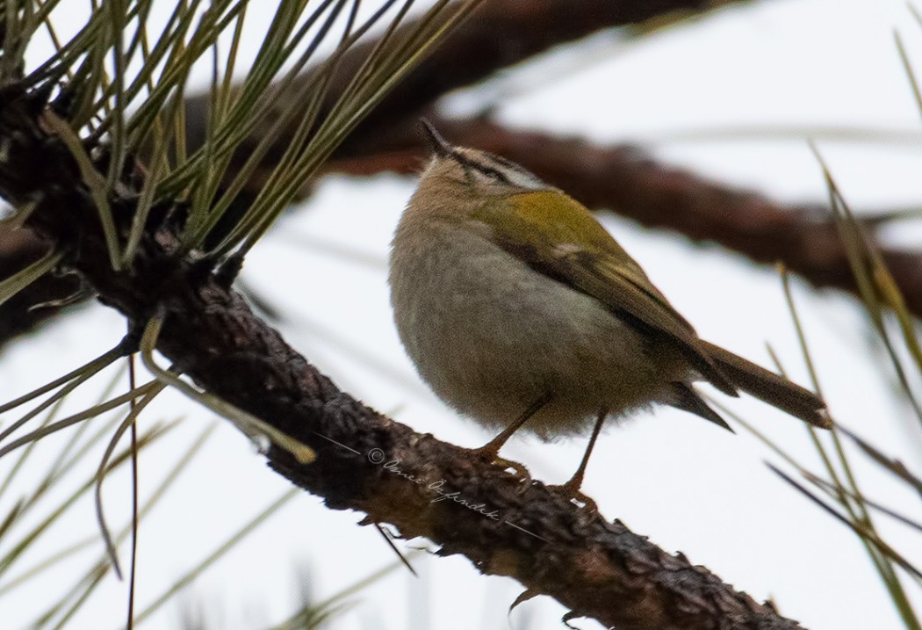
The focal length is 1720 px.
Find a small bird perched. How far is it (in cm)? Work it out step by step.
Pixel: (544, 312)
Opposite edges: (400, 223), (828, 426)
Size in pixels = √((828 - 400)² + (426 - 223)²) = 474 px
Actual size ≈ 8.0 cm
Distance = focal length · actual size / size in pixels = 1720 · 8.0 / 474 = 29.0 cm
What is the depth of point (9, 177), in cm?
18.2
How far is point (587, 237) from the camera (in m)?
0.313
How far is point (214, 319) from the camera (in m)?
0.190
